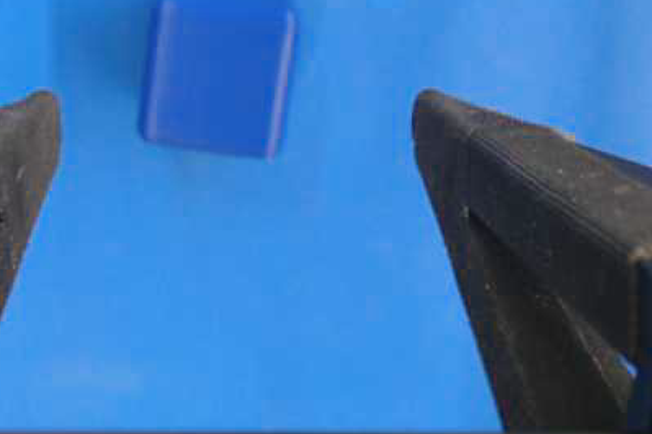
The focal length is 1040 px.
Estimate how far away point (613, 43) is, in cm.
31.3
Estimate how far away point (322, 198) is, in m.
0.322
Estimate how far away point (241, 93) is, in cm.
27.8
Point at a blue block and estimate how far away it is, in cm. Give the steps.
Pixel: (216, 67)
Edge pixels: (147, 58), (290, 75)
Size in the image = √((290 - 147)² + (75 - 58)²) = 144 px
True size ≈ 3.8 cm
Distance = focal length · true size / size in the image = 1040 · 3.8 / 144 = 27.4 cm
